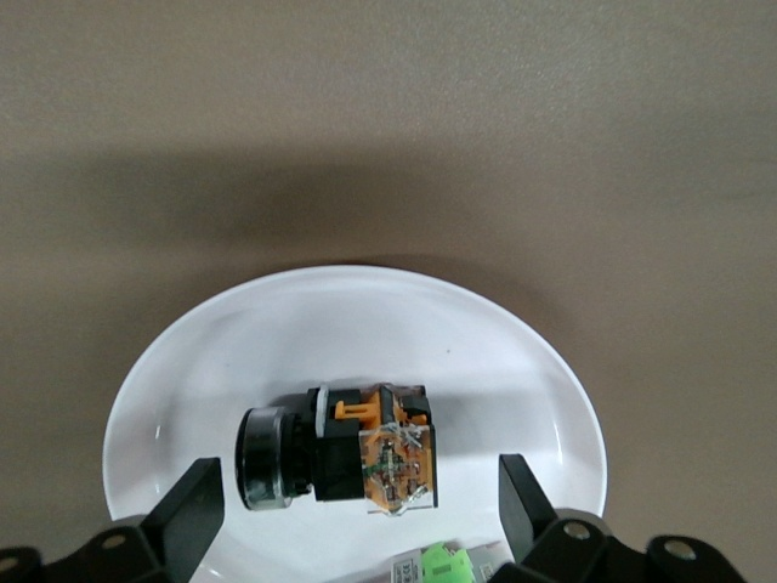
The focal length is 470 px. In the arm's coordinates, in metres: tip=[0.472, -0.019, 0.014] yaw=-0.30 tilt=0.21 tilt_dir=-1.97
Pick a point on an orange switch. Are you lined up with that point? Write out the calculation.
Orange switch: at (352, 447)
Where the gripper would land: (360, 464)
Error right in the image ≈ -0.002 m
Error up in the image ≈ 0.013 m
Image right, in the arm's axes = (cos(yaw), sin(yaw)) = (cos(-0.30), sin(-0.30)) = (0.955, -0.296)
Image up, in the arm's axes = (-sin(yaw), cos(yaw)) = (0.296, 0.955)
Move = error right × image right + error up × image up = -0.002 × (0.955, -0.296) + 0.013 × (0.296, 0.955) = (0.002, 0.013) m
Goal = tip + move = (0.472, -0.019) + (0.002, 0.013) = (0.474, -0.006) m
Distance to move = √(0.002² + 0.013²) = 0.013 m
Lined up (within 0.02 m)? 0.013 < 0.02, so yes
